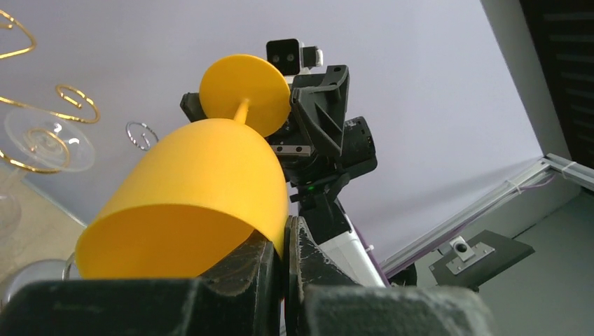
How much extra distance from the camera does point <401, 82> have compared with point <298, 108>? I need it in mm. ~410 mm.
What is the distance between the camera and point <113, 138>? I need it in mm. ~632 mm.
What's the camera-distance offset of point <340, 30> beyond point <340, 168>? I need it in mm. ~211 mm.
